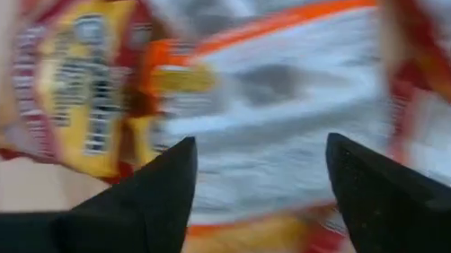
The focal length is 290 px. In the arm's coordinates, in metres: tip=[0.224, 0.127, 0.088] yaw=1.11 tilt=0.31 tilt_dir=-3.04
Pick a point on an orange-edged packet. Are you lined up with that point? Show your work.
Orange-edged packet: at (280, 102)
Spot straight below the gripper: (268, 128)
Gap right in the picture: about 0.006 m
Gap up in the picture: about 0.013 m
Picture right, in the arm's axes = (cos(yaw), sin(yaw)) = (cos(1.11), sin(1.11)) = (0.445, 0.896)
Picture up, in the arm's axes = (-sin(yaw), cos(yaw)) = (-0.896, 0.445)
Move = gap right * picture right + gap up * picture up = 0.006 * (0.445, 0.896) + 0.013 * (-0.896, 0.445) = (-0.009, 0.011) m
Target = tip + move = (0.224, 0.127) + (-0.009, 0.011) = (0.215, 0.138) m
Length of the move = sqrt((-0.009)^2 + 0.011^2) = 0.014 m
Lined up (within 0.02 m)? 0.014 < 0.02, so yes
